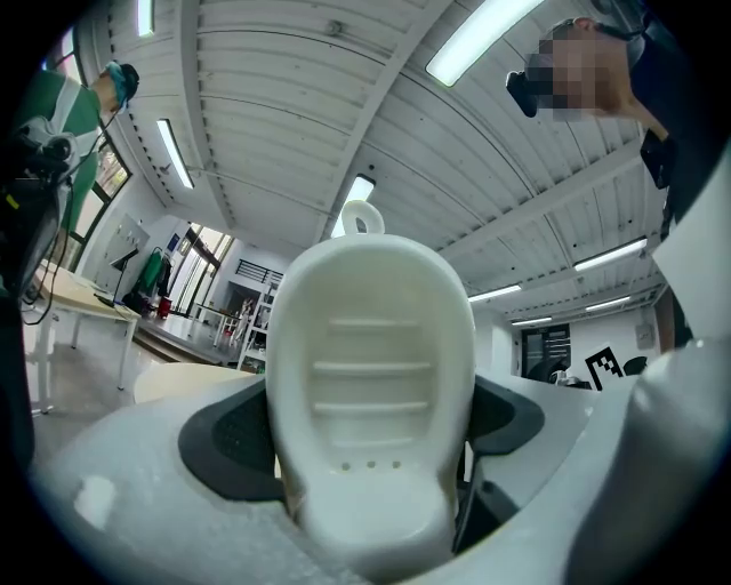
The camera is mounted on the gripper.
Find the depth of the spot at (467,250). (in centimetres) A rough figure will do. Say it as you would aloud. two hundred seventeen centimetres
The spot at (227,365) to the spot at (428,336), how far? (in centimetres) A rough figure will do. Say it as you would aloud. three hundred fifty-four centimetres
Estimate, in the real 3D scene, the distance from the spot at (511,362) to the spot at (266,246). (in centimetres) A rough figure will do. Say it as you would aloud. seven hundred twenty-six centimetres
